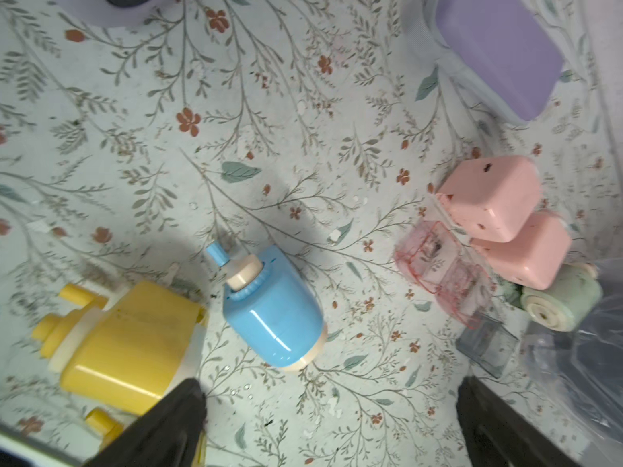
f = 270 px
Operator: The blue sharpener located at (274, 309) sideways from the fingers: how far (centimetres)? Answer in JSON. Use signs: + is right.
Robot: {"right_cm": -4.0}
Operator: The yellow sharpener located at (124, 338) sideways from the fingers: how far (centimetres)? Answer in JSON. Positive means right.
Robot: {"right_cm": -12.1}
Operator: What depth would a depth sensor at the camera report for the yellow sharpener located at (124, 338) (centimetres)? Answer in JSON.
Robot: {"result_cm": 15.4}
